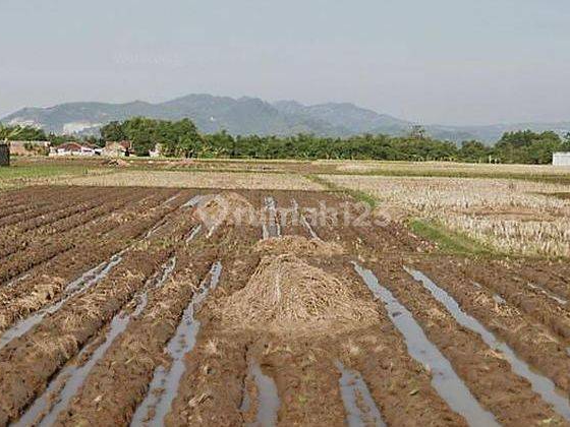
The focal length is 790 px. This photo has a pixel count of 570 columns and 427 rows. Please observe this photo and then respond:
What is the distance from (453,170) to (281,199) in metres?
31.4

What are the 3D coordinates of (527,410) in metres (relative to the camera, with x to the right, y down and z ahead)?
(2.13, 1.73, 6.88)

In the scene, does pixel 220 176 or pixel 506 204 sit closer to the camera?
pixel 506 204

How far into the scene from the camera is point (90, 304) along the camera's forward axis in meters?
10.7

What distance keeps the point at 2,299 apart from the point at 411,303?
5894 mm

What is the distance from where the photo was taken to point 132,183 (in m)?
41.1

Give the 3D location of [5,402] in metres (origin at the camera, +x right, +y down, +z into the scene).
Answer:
(-2.43, 1.65, 6.89)

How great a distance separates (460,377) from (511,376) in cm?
51

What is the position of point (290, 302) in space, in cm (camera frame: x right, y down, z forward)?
(7, 115, 1020)

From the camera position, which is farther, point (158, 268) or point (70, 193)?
point (70, 193)

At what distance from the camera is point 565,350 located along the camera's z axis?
9.13 meters

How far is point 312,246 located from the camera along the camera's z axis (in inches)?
655

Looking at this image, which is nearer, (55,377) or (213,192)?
(55,377)

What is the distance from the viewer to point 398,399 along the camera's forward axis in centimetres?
717

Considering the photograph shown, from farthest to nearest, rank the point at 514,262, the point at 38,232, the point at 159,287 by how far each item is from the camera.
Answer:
the point at 38,232 → the point at 514,262 → the point at 159,287

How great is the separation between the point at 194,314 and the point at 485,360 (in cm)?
410

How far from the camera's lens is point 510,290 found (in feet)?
41.6

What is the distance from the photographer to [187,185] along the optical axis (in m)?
40.2

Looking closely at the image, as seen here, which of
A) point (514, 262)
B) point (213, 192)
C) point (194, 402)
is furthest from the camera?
point (213, 192)

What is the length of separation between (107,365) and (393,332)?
141 inches

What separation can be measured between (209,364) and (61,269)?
21.5 feet

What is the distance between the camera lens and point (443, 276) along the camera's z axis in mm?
14186

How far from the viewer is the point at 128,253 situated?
16015 mm
